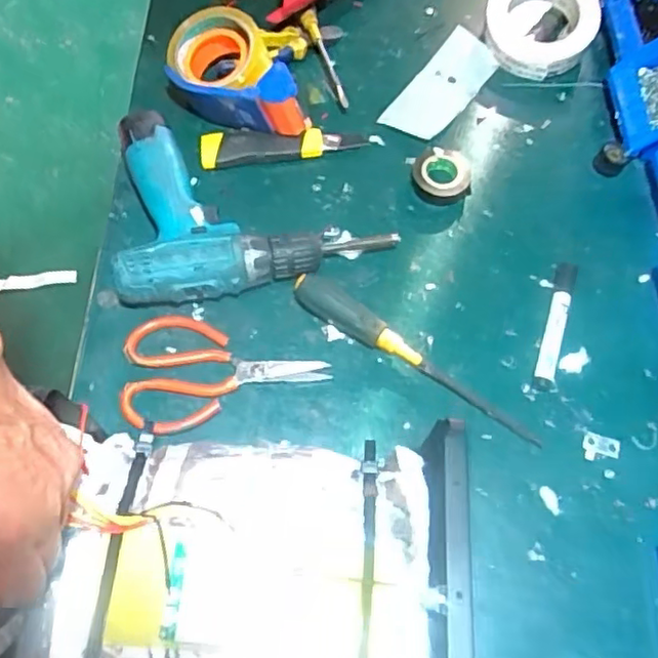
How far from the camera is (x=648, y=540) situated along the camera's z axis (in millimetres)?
535

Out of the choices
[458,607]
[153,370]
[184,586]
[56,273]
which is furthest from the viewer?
[56,273]

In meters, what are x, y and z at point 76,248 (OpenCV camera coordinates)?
(-0.569, -0.181, 1.471)

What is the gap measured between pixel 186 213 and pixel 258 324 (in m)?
0.125

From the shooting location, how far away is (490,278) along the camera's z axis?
64.1 centimetres

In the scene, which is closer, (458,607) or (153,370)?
(458,607)

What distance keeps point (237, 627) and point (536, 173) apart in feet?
1.766

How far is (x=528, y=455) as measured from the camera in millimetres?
569

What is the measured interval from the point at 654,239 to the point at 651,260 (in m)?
0.026

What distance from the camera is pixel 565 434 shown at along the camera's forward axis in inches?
22.68

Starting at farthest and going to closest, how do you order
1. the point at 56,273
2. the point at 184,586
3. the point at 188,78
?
1. the point at 56,273
2. the point at 188,78
3. the point at 184,586

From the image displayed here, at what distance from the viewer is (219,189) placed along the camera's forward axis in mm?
681

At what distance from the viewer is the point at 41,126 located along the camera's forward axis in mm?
1584

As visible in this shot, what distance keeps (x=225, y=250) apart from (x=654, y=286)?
0.415 meters

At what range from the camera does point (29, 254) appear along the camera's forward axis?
1449 millimetres

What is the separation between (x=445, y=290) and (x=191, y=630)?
38.1 cm

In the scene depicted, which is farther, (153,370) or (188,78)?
(188,78)

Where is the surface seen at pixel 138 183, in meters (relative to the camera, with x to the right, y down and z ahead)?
(-0.182, -0.139, 0.627)

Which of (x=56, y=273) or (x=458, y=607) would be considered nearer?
(x=458, y=607)

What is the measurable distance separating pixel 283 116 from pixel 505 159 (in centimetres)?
24.7

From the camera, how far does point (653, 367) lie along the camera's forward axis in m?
0.599

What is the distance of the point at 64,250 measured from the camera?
4.817 ft

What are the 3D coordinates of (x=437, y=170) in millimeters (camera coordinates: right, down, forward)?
(113, -166, 684)
